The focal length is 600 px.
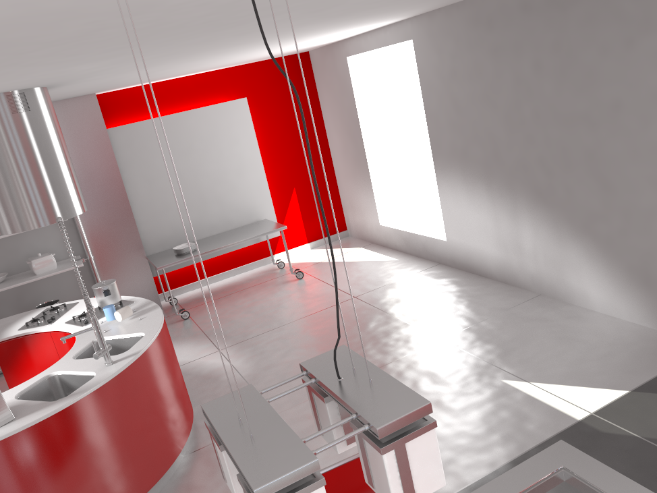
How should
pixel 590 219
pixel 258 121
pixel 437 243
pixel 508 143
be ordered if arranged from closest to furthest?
pixel 590 219
pixel 508 143
pixel 437 243
pixel 258 121

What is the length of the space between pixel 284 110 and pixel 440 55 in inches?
113

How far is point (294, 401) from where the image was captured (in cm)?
448

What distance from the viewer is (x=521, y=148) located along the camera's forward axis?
4984 mm

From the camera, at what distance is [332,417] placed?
1.10 metres

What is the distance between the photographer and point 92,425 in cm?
334

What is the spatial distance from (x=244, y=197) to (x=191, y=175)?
724 millimetres

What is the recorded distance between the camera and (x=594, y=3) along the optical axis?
3.96m

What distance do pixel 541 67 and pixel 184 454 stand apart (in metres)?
3.84

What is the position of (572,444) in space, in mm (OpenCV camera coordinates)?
(1372, 1112, 3370)

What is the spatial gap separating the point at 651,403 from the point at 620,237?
130 centimetres

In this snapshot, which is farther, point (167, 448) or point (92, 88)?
point (92, 88)

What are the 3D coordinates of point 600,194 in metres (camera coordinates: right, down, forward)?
(2.01, -0.38, 4.41)

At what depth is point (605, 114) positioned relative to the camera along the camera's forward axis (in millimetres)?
4154

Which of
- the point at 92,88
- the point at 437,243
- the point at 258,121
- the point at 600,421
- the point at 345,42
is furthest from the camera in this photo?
the point at 258,121

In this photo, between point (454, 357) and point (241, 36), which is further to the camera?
point (454, 357)

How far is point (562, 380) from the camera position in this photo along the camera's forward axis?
3980mm

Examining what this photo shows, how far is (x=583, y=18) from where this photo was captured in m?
4.07

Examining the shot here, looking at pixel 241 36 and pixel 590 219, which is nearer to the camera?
pixel 241 36

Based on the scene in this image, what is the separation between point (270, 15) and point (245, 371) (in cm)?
309

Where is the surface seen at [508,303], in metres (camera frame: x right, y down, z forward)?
(1.60, 0.50, 5.31)

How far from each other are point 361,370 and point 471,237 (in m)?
5.12

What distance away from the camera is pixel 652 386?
12.2ft
